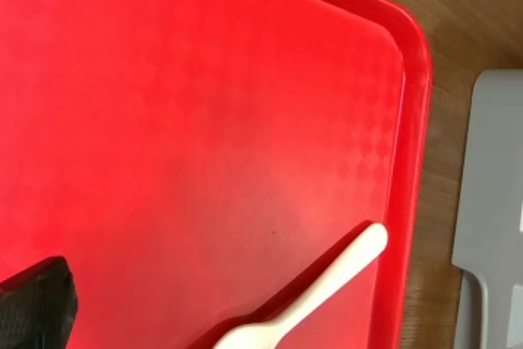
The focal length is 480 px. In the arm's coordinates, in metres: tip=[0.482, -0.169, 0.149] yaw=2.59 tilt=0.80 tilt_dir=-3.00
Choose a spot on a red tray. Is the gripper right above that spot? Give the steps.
Red tray: at (139, 104)
Going straight down, the gripper lands at: (95, 190)
Gap right in the image ≈ 0.020 m
Gap up in the image ≈ 0.040 m
Image right, in the arm's axes = (cos(yaw), sin(yaw)) = (cos(2.59), sin(2.59)) = (-0.852, 0.524)
Image up, in the arm's axes = (-sin(yaw), cos(yaw)) = (-0.524, -0.852)
Move = gap right * image right + gap up * image up = 0.020 * (-0.852, 0.524) + 0.040 * (-0.524, -0.852) = (-0.038, -0.024) m
New position = tip + move = (0.482, -0.169) + (-0.038, -0.024) = (0.444, -0.193) m
Distance to move = sqrt((-0.038)^2 + (-0.024)^2) = 0.045 m
Lined up (within 0.02 m)? 0.045 >= 0.02, so no
